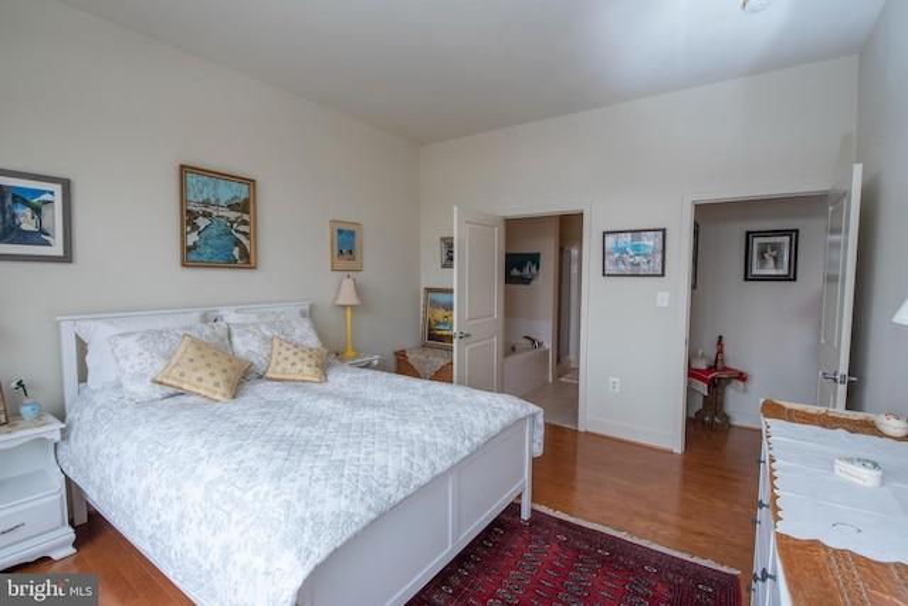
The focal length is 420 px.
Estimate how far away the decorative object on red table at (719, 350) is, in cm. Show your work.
Endpoints: (719, 335), (719, 369)
Actual size ≈ 31.7 cm
Apparent size = 369 − 335 = 34 px
Depth = focal length × actual size ÷ apparent size = 420 × 31.7 ÷ 34 = 391.6 cm
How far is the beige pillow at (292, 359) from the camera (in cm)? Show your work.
Endpoints: (269, 360), (326, 360)
Actual size ≈ 35.5 cm
Apparent size = 326 − 269 = 57 px
Depth = focal length × actual size ÷ apparent size = 420 × 35.5 ÷ 57 = 261.6 cm
